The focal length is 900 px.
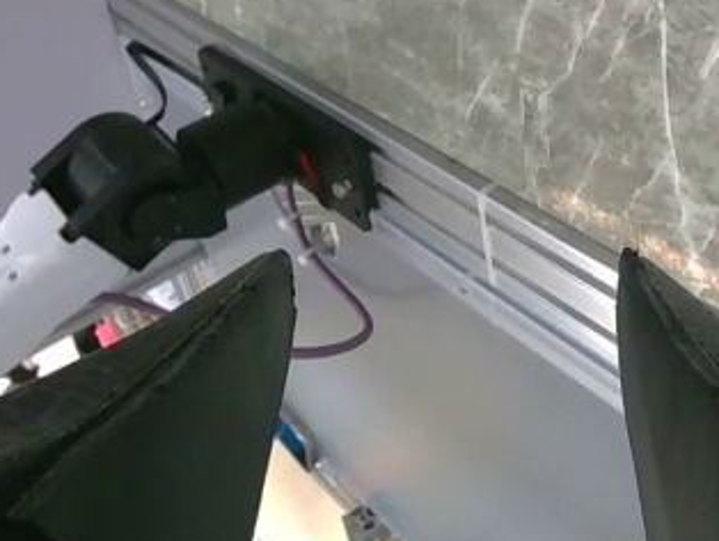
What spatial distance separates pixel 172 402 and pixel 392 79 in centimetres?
39.5

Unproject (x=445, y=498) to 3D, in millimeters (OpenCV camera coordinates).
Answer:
(70, 180, 741)

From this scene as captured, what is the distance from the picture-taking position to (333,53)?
0.52 m

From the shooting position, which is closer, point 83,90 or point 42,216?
point 42,216

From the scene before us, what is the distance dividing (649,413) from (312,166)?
492 mm

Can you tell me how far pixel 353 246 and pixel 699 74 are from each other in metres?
0.36

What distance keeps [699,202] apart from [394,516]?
2.031ft

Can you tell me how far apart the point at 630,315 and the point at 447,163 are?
35.3 cm

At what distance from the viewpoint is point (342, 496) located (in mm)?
991

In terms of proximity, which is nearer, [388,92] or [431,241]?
[388,92]

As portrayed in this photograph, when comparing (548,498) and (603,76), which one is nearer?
(603,76)

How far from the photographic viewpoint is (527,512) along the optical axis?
0.62 metres

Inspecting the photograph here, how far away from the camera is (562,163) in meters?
0.39

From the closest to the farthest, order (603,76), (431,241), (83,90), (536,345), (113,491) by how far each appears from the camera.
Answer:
(113,491) < (603,76) < (536,345) < (431,241) < (83,90)

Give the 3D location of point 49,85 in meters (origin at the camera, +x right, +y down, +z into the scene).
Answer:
(-0.272, -0.164, 0.820)

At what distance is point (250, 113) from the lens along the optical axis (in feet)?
1.94

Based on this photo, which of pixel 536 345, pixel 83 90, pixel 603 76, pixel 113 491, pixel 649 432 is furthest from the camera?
pixel 83 90

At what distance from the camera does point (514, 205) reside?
0.44 m

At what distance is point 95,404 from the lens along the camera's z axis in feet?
0.30

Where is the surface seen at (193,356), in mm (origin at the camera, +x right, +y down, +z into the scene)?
(-18, 9, 105)

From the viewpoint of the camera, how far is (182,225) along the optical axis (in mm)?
560

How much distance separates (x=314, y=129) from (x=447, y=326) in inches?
5.86

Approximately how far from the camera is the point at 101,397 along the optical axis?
3.66 inches
